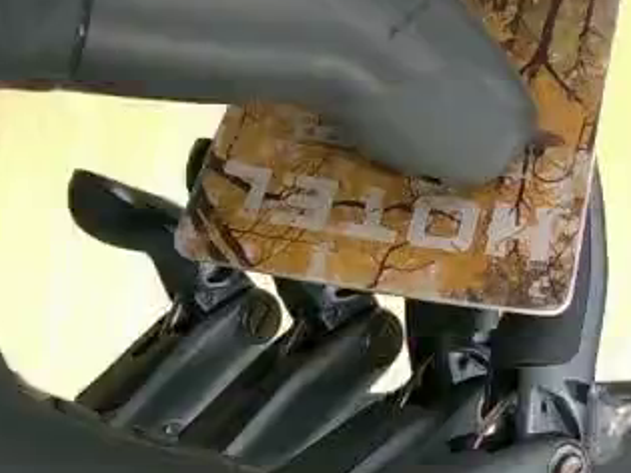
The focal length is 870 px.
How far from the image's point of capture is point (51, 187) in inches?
11.93

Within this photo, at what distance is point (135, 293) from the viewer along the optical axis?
331 millimetres

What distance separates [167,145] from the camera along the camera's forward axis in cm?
30.4

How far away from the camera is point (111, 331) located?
0.336m
